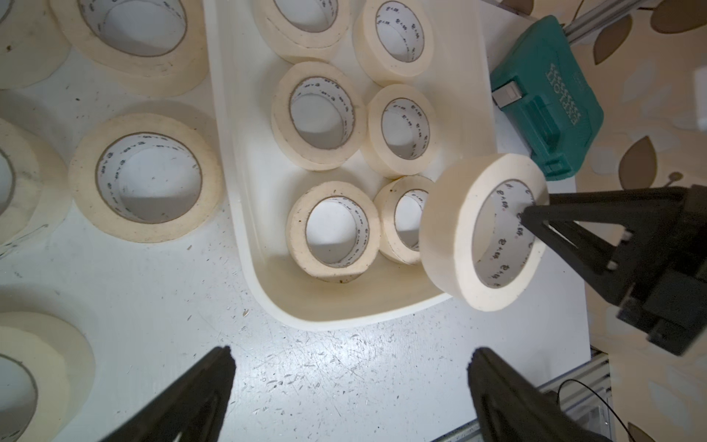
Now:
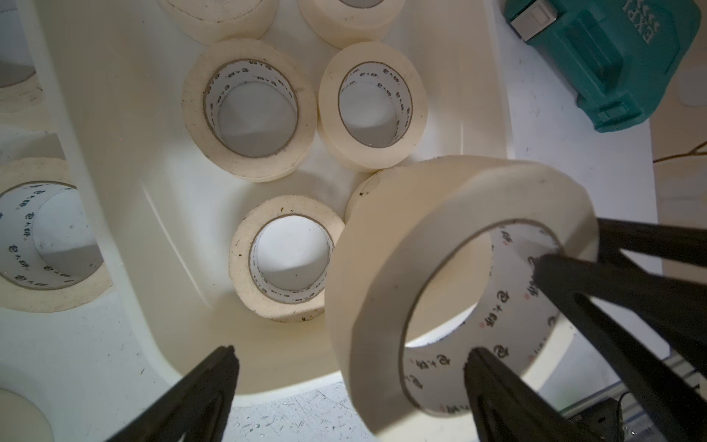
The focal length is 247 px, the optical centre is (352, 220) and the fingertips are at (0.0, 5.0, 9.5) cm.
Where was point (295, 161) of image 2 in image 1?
[348, 157]
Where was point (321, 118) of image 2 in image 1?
[369, 130]
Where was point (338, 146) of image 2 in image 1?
[378, 152]
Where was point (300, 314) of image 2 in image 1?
[339, 277]
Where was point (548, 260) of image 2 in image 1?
[529, 208]
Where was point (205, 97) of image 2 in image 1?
[291, 97]
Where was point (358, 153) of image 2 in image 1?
[392, 160]
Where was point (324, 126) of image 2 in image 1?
[370, 136]
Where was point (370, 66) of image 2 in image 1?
[403, 101]
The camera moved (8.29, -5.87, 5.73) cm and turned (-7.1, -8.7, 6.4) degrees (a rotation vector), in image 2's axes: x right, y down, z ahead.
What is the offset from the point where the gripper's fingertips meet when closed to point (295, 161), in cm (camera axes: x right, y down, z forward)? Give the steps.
Match in image 1: (348, 157)
Lens distortion: small
With the camera's turn undone = (348, 157) rotated by (7.1, 8.7, -6.4) degrees = (377, 121)
Disparity in x = 377 - 295 = 82 px
Pixels from centre = 377 - 352 = 25 px
Depth = (focal length * move right - pixels from centre * move ahead) / disparity = (247 * 8.29 - 25 * 5.73) / 82 = (2047.63 - 143.25) / 82 = 1904.38 / 82 = 23.2 cm
Right of the camera ≈ -5.3 cm
Down from the camera ≈ -5.2 cm
Offset = (right, down, depth) - fingertips = (-5.3, -5.2, 23.2) - (0.0, 5.0, 9.5) = (-5.3, -10.2, 13.7) cm
Between the fingers? no
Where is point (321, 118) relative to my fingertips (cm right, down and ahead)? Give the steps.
Match in image 1: (369, 130)
Lens distortion: small
With the camera's turn undone = (369, 130) rotated by (7.1, 8.7, -6.4) degrees = (397, 88)
Disparity in x = 397 - 321 = 76 px
Pixels from centre = 397 - 352 = 45 px
Depth = (focal length * move right - pixels from centre * move ahead) / disparity = (247 * 8.29 - 45 * 5.73) / 76 = (2047.63 - 257.85) / 76 = 1789.78 / 76 = 23.5 cm
Right of the camera ≈ -2.9 cm
Down from the camera ≈ -9.1 cm
Offset = (right, down, depth) - fingertips = (-2.9, -9.1, 23.5) - (0.0, 5.0, 9.5) = (-2.9, -14.1, 14.0) cm
Between the fingers? no
